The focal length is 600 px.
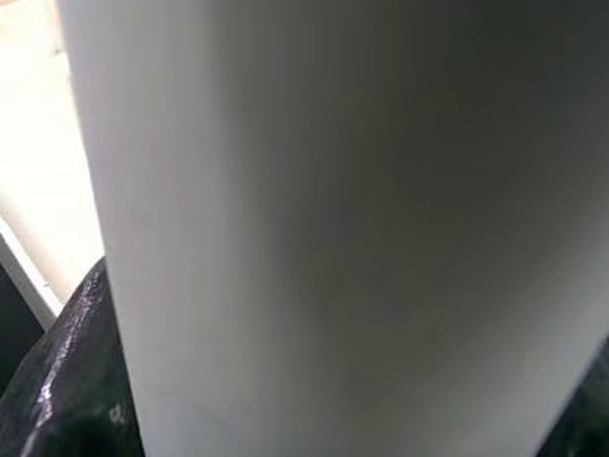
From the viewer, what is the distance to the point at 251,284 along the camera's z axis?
0.187 ft

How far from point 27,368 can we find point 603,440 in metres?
0.061

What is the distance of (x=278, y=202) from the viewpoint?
52 mm

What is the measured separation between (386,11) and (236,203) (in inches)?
0.82

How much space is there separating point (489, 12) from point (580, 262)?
0.028m

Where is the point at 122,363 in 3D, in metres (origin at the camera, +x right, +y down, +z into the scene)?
(-0.020, 0.014, 0.063)

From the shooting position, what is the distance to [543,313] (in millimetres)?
62

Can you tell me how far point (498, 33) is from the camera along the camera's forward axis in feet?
0.148

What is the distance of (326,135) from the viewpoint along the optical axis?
0.049 m

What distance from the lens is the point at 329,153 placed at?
50 millimetres

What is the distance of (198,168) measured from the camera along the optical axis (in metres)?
0.052

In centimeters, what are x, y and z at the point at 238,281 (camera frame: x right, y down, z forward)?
(-0.6, 0.5, 5.7)

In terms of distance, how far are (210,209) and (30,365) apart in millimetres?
29

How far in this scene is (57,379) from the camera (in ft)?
0.198

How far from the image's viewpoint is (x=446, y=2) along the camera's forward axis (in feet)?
0.143

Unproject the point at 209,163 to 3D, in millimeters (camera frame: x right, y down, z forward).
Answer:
(-9, -6, 52)
